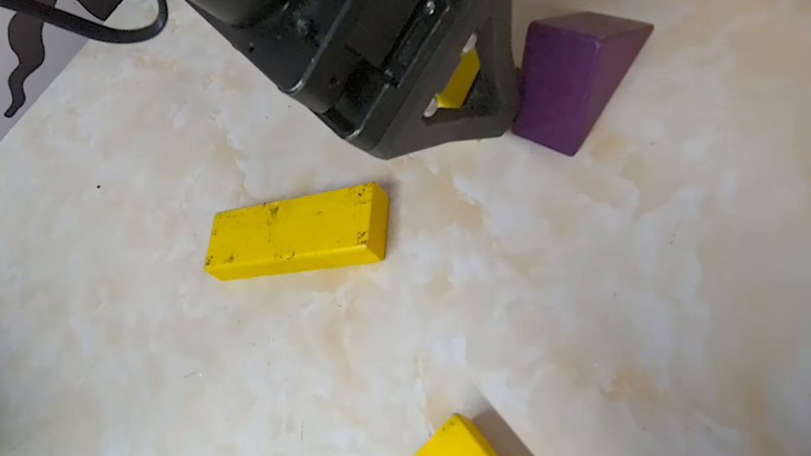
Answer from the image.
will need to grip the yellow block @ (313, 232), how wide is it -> 31 millimeters
